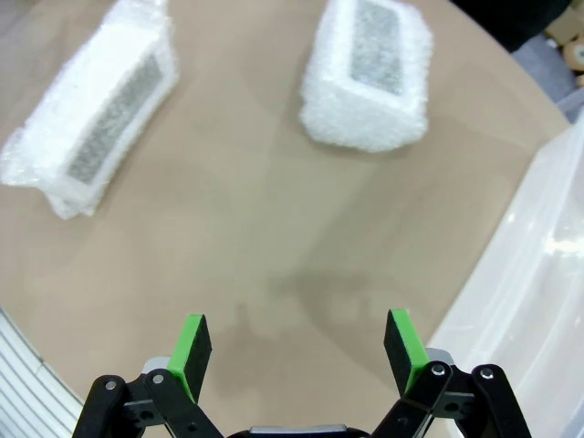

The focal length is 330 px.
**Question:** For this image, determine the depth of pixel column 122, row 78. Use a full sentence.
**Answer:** Seen from the camera, pixel column 122, row 78 lies at a depth of 18.9 cm.

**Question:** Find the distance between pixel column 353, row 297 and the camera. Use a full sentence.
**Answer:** The range from the camera to pixel column 353, row 297 is 26.1 cm.

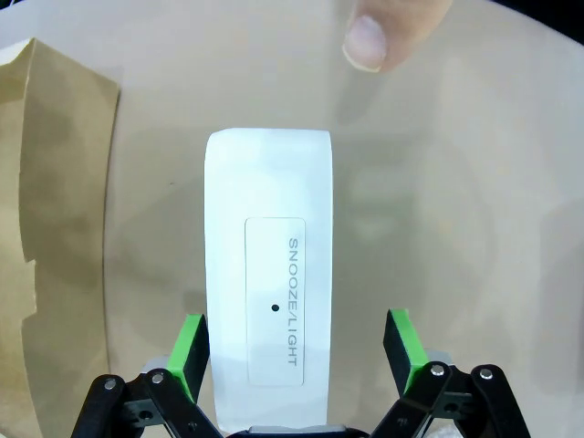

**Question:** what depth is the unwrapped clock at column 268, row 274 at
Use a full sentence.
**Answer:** Measured from the camera, the unwrapped clock at column 268, row 274 is 11.6 cm away.

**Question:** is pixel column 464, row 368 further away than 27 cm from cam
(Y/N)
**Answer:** N

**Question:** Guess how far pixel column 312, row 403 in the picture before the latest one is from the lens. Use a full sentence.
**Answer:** Relative to the camera, pixel column 312, row 403 in the picture before the latest one sits at a depth of 24.7 cm.

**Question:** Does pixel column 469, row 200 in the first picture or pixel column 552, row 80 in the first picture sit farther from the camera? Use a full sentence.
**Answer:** For pixel column 469, row 200 in the first picture versus pixel column 552, row 80 in the first picture, the deeper object is pixel column 552, row 80 in the first picture.

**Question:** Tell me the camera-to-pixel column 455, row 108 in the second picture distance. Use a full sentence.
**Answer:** The depth of pixel column 455, row 108 in the second picture is 17.8 cm.

